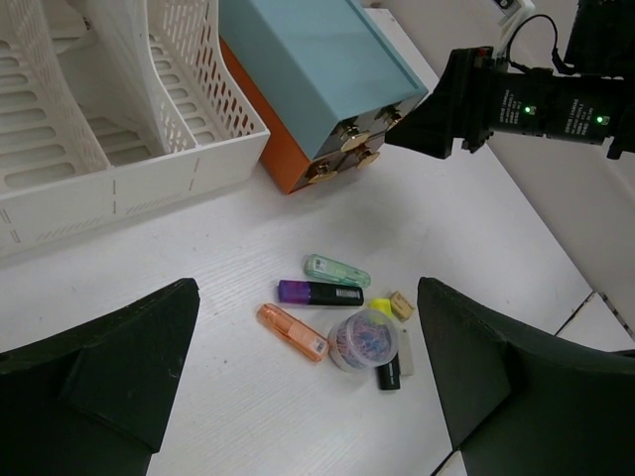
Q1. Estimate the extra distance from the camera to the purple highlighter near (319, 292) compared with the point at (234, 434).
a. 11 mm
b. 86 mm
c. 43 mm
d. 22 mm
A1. b

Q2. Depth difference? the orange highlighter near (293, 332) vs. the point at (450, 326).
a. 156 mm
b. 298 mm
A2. b

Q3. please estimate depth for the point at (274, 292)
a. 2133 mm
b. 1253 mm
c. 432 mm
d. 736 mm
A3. c

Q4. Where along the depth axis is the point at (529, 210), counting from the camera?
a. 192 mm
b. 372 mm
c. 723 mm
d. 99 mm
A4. c

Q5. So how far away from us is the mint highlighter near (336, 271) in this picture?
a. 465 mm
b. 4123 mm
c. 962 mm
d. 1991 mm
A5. a

